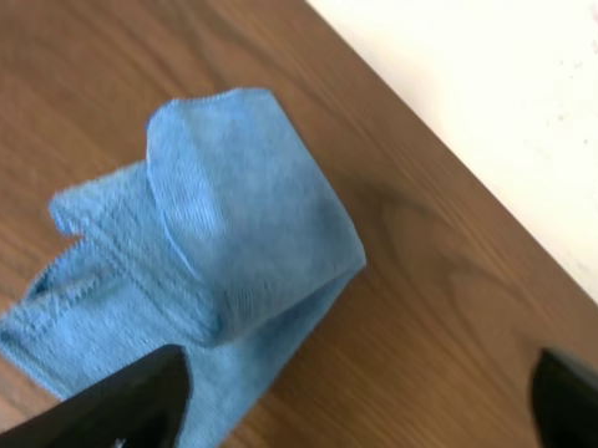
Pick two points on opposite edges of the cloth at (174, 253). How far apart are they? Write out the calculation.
Real size ≈ 15.3 cm
Endpoints: (85, 183), (295, 349)
Apparent size = √((295 − 85)² + (349 − 183)²) = 268 px
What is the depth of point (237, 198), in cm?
22.0
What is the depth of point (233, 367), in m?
0.24
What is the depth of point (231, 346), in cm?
24.2
